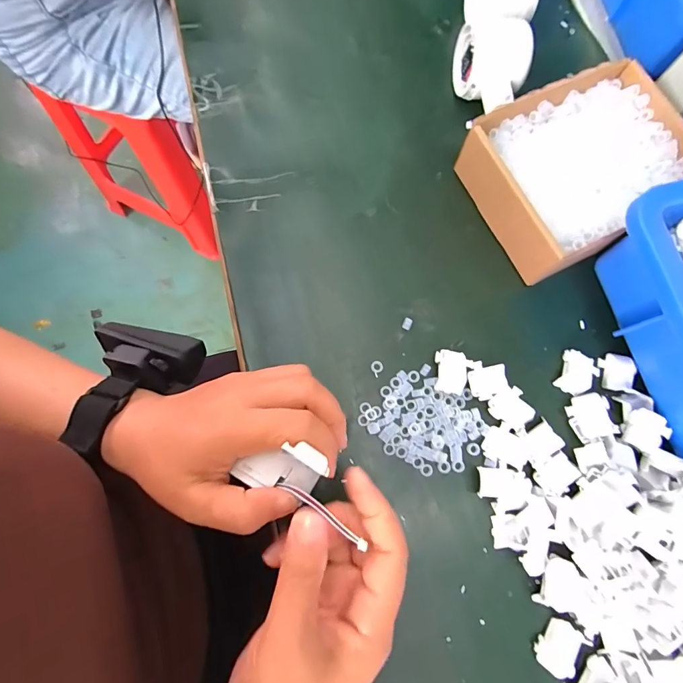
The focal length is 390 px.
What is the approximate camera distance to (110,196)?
1035 millimetres

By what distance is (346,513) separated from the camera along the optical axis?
0.721ft

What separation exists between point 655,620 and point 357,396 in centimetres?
25.4

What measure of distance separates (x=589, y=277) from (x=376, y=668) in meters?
0.326

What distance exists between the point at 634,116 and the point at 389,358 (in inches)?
11.72

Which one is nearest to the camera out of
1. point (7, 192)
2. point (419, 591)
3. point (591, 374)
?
point (419, 591)

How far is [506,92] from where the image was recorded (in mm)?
343

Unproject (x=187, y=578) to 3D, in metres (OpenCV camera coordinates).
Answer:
(-0.132, 0.204, 0.342)

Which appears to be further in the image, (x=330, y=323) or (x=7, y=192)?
(x=7, y=192)

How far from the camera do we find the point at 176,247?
1.130 meters

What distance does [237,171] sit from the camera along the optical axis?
1.128 feet

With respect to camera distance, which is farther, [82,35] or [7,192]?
[7,192]

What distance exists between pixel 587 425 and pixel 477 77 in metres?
0.307

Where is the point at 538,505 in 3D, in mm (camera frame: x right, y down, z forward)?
(144, 120, 279)

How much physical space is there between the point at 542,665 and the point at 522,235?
316 millimetres

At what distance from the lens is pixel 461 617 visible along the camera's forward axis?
270 millimetres

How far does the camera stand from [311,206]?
0.342 metres

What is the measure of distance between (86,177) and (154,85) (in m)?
0.761

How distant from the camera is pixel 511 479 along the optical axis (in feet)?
0.928

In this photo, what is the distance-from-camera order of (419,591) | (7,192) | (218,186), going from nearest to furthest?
(419,591) → (218,186) → (7,192)

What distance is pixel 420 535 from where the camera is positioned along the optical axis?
28.5cm

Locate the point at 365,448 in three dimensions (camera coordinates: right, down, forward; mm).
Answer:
(19, 81, 296)

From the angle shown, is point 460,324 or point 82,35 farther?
point 82,35
